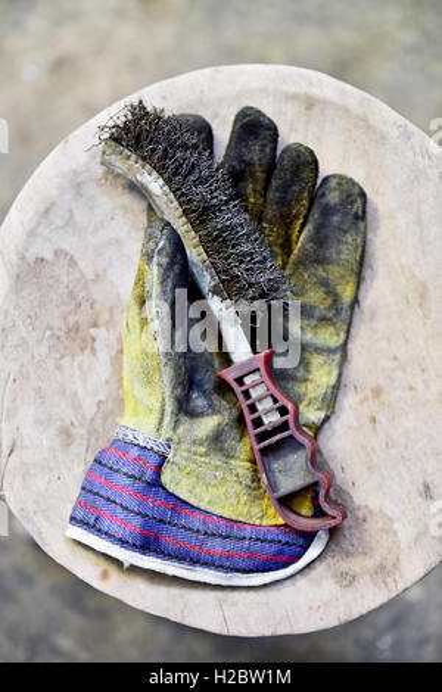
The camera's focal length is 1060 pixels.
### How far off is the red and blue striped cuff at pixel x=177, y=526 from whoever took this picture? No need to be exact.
I'd estimate 60cm.

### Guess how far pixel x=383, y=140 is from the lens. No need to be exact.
Its depth is about 63cm.

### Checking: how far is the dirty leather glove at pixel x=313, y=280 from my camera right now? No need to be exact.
Somewhere near 62cm.

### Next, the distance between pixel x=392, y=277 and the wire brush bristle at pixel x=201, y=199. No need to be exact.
Approximately 13cm.

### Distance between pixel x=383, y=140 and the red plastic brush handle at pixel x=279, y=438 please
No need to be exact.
About 19cm.

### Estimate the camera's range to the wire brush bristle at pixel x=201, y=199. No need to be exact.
I'd estimate 59cm.

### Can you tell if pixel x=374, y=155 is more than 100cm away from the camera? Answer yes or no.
No

